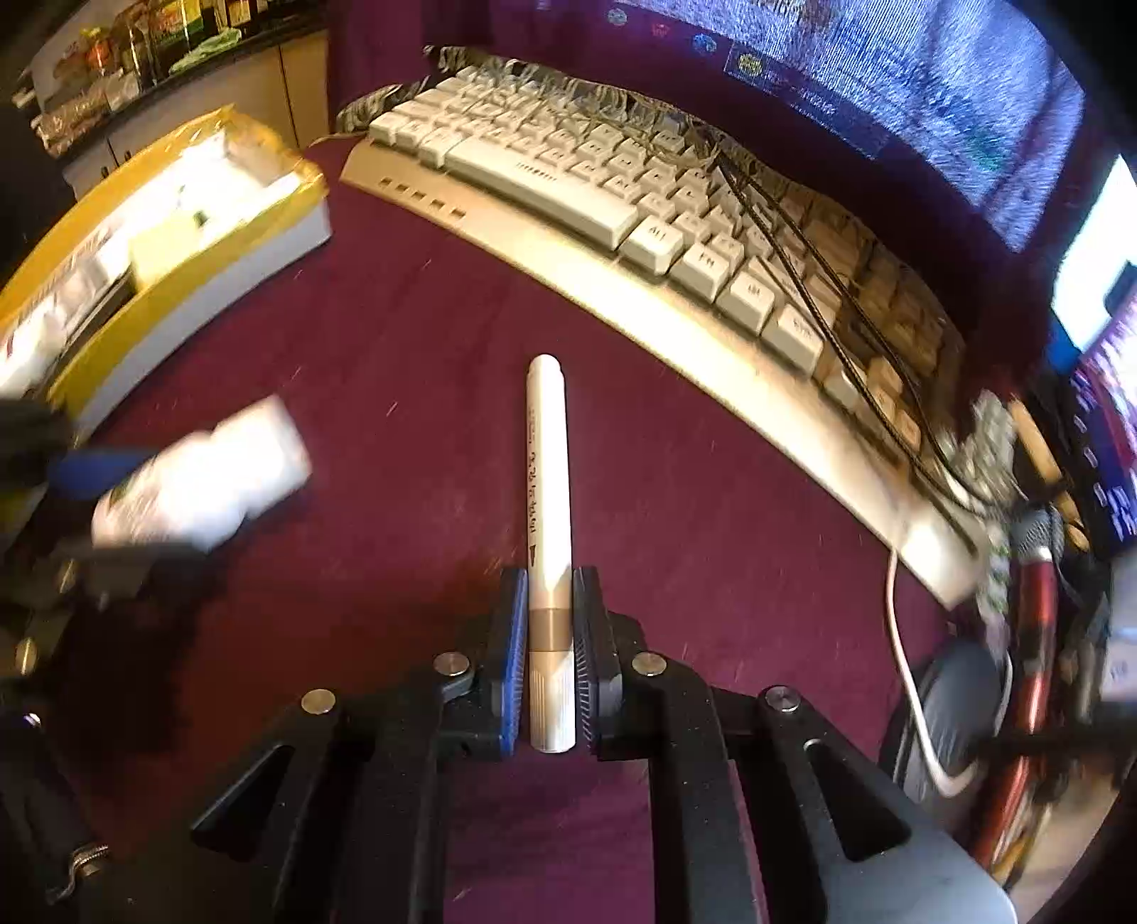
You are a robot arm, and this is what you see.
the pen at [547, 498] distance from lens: 0.129 m
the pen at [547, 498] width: 0.012 m
